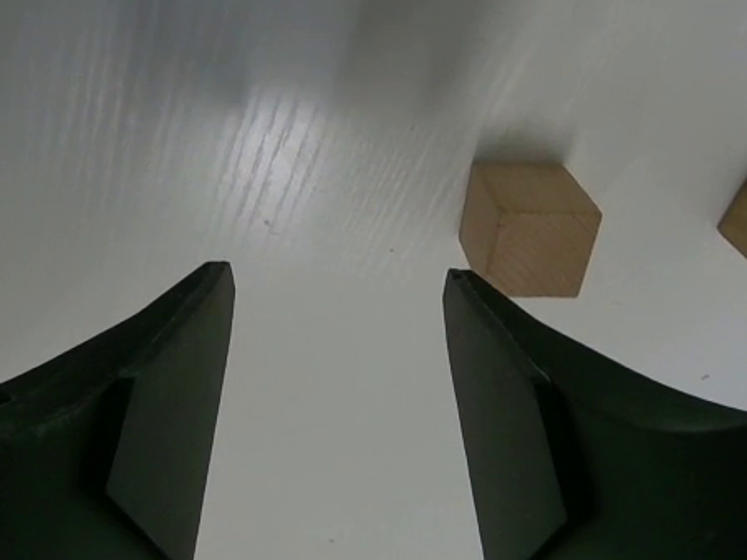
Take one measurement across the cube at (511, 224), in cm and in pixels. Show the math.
Physical span ≈ 3.9 cm
Edges: (463, 215), (593, 241)
Span in pixels = sqrt((593 - 463)^2 + (241 - 215)^2) = 133 px
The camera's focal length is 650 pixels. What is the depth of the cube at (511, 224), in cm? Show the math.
Distance from the camera = focal length * physical span / span in pixels = 650 * 3.9 / 133 = 19.1 cm
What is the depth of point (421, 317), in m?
0.23
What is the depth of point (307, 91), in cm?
18.3
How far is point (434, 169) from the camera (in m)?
0.20
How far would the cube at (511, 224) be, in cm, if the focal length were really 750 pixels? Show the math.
Distance from the camera = focal length * physical span / span in pixels = 750 * 3.9 / 133 = 22.0 cm
